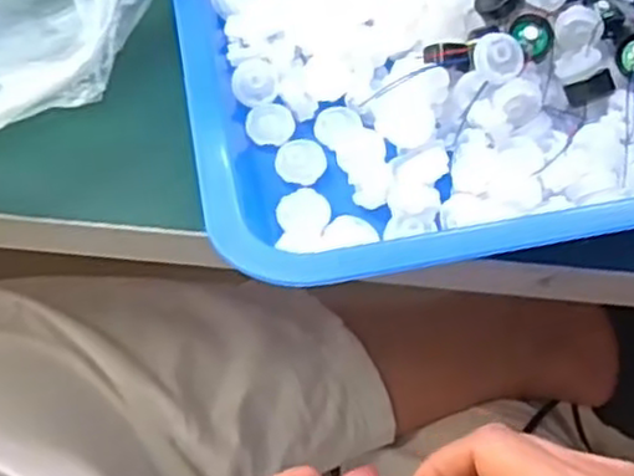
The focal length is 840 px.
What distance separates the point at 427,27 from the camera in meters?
0.379

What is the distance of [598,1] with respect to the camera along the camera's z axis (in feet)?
1.225

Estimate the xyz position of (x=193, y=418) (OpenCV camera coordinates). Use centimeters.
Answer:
(-6.6, 9.7, 45.9)

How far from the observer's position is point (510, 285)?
334 millimetres

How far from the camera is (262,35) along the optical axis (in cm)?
39.5

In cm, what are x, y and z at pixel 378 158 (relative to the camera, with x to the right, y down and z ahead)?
(2.6, -3.3, 35.0)

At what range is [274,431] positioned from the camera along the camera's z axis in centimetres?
48.3

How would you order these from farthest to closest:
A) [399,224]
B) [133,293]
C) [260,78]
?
[133,293], [260,78], [399,224]

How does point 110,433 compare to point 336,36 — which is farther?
point 110,433

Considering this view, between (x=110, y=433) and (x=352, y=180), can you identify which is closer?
(x=352, y=180)

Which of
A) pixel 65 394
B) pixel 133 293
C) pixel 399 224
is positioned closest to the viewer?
pixel 399 224

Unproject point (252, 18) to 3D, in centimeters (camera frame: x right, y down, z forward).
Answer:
(-3.0, -10.5, 40.3)

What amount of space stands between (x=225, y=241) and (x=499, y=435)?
11.8 centimetres

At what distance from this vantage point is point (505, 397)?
1.764ft

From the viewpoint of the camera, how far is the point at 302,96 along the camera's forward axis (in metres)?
0.376

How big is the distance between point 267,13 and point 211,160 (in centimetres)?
11.2

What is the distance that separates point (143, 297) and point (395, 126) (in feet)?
0.695

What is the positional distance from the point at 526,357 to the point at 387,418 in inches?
3.90

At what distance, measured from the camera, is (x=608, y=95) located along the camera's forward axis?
0.353 metres

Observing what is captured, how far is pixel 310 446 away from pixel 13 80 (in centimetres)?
26.8

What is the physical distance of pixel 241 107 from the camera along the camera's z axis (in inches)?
14.96

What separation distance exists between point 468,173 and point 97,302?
0.252 meters
